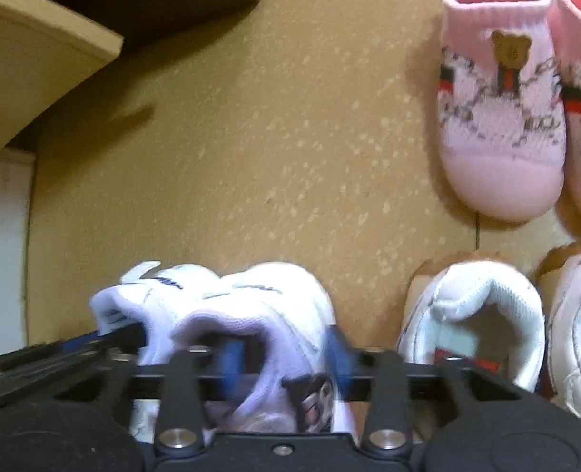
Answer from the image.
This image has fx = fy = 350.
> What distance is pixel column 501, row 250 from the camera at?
Approx. 5.8 in.
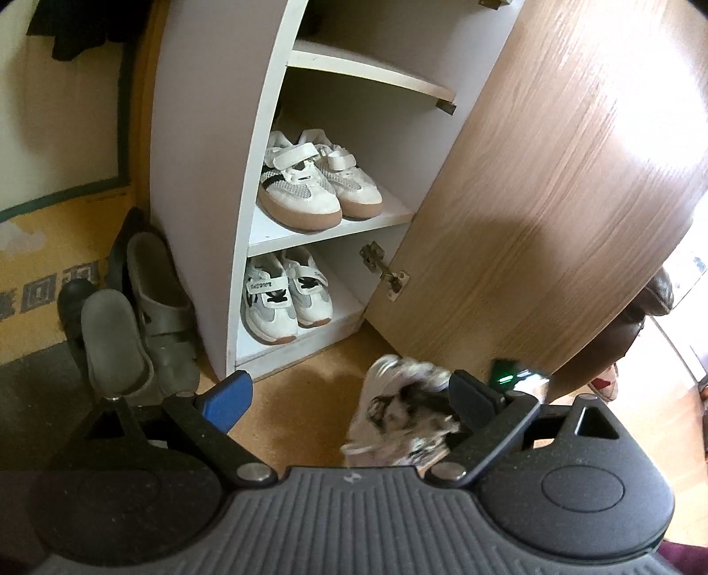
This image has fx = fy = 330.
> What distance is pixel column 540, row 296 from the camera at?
Approx. 14.9 in.
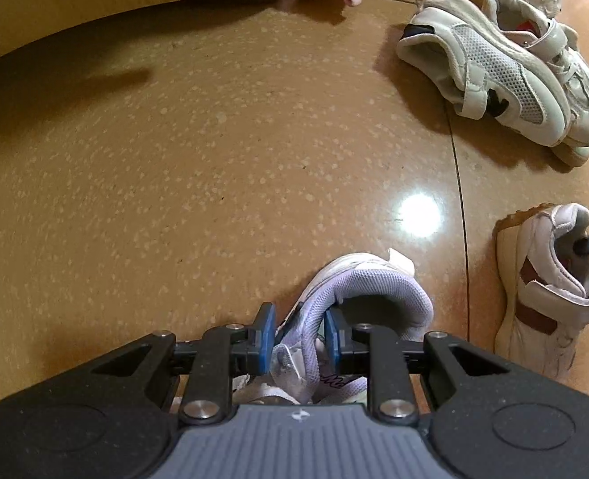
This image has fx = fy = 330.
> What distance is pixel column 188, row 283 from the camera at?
Approx. 8.4 in.
